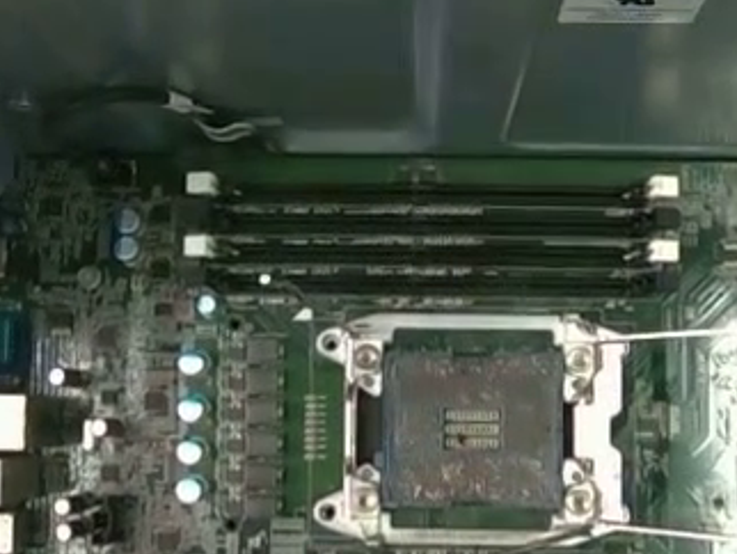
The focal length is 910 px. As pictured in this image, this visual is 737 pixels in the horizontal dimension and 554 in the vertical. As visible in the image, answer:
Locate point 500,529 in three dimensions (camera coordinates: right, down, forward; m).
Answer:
(0.043, 0.082, 0.288)

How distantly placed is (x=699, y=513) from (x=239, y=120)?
193 millimetres

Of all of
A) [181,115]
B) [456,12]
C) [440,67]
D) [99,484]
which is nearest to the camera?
[456,12]

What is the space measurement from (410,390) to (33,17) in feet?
0.514

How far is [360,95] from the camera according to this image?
0.260 m

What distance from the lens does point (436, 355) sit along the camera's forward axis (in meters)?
0.296

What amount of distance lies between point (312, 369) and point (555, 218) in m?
0.094

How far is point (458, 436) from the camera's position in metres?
0.292

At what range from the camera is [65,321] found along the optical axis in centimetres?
30.8

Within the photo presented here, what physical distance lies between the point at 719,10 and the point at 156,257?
191 mm

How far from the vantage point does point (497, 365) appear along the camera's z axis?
295 millimetres

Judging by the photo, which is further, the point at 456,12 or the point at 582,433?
the point at 582,433

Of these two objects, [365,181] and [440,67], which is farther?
[365,181]

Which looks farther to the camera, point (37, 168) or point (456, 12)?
point (37, 168)

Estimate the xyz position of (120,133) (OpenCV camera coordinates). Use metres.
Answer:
(-0.077, -0.044, 0.293)

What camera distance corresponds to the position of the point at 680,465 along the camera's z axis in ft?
0.950

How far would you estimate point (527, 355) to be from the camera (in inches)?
11.61

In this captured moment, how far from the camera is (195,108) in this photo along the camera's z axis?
0.274 m

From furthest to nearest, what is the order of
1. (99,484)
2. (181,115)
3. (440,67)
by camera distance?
1. (99,484)
2. (181,115)
3. (440,67)

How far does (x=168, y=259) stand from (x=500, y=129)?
11.7 centimetres

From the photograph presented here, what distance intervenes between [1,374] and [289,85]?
13.7cm

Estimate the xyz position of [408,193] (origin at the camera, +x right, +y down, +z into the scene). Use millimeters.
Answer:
(14, -27, 305)

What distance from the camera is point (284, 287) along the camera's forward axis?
0.305 metres
